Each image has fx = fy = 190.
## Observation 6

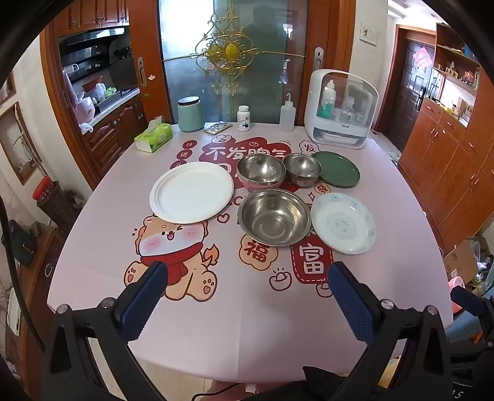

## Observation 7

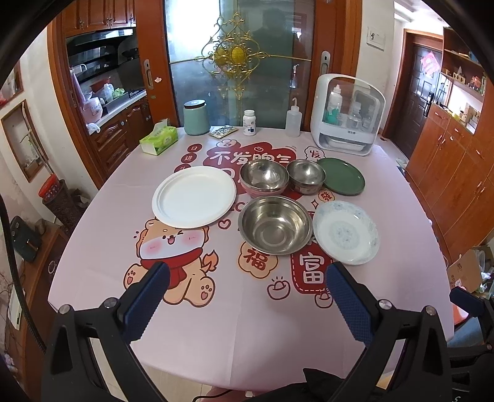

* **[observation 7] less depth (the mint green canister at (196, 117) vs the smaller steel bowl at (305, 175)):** the smaller steel bowl
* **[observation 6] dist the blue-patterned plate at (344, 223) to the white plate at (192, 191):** 402 mm
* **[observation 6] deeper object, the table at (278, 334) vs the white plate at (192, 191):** the white plate
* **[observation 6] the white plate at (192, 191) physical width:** 229 mm
